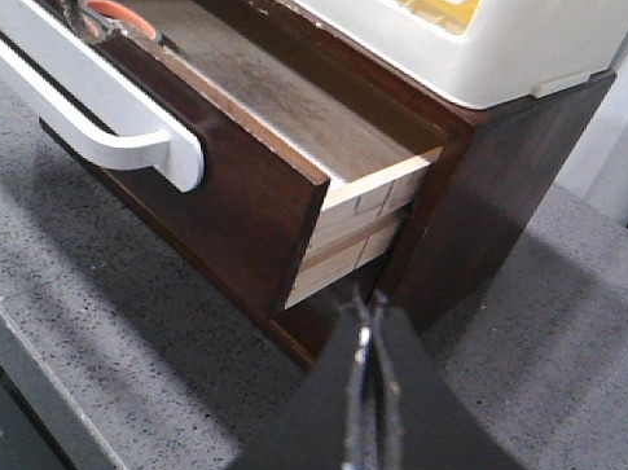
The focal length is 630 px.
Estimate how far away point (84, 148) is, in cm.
27.3
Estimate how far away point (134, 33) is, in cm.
29.3
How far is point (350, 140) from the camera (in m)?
0.406
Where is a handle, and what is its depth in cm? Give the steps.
Pixel: (149, 140)
Opposite edges: (44, 120), (98, 55)
Size in the image = sqrt((98 - 44)**2 + (120 - 55)**2) = 85 px
Actual size ~ 4.0 cm
Depth = focal length * actual size / size in the image = 630 * 4.0 / 85 = 29.6 cm
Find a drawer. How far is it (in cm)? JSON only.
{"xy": [262, 99], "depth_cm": 42.0}
